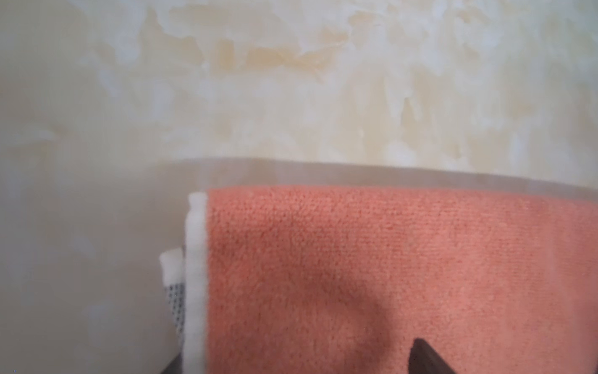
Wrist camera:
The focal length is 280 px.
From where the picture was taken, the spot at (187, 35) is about 10.3 cm away.
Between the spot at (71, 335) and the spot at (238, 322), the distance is 5.2 cm.
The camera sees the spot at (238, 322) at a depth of 7.9 cm.
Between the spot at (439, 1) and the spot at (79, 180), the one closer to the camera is the spot at (79, 180).
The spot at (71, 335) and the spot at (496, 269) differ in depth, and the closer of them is the spot at (71, 335).
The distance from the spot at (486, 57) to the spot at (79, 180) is 18.6 cm.
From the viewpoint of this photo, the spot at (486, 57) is 14.7 cm away.
